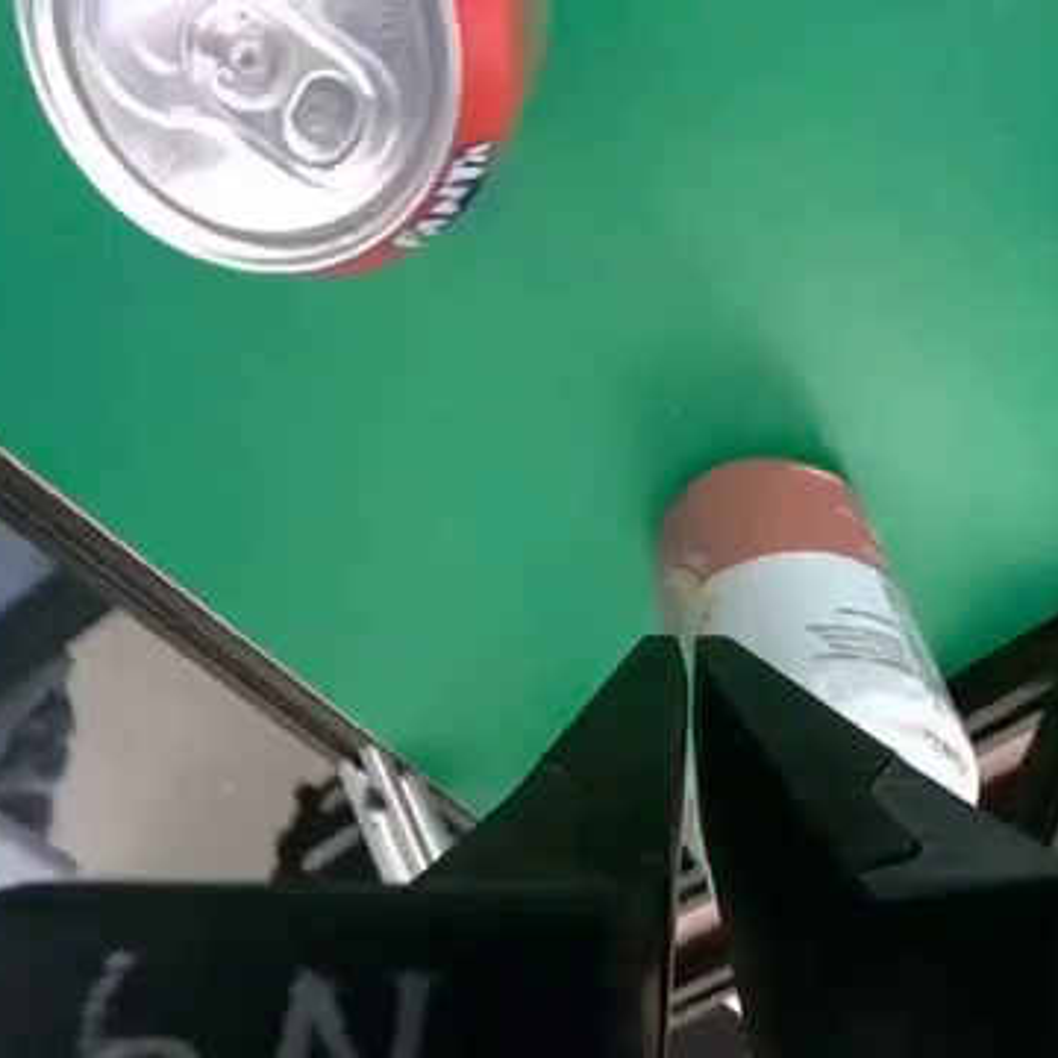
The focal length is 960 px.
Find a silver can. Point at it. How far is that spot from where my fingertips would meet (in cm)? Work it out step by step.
Where the fingertips would meet: pixel (704, 681), depth ≈ 10.9 cm
Silver can: pixel (286, 127), depth ≈ 12.1 cm
Ahead = object depth - fingertip depth = 12.1 - 10.9 = 1.2 cm
Right of the fingertips ≈ -5.2 cm
Down from the fingertips ≈ -6.8 cm
Total distance = sqrt(ahead^2 + right^2 + down^2) = sqrt(1.2^2 + (-5.2)^2 + (-6.8)^2) = 8.6 cm
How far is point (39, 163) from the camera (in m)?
0.24
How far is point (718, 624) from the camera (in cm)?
21.9
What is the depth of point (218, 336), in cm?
26.5
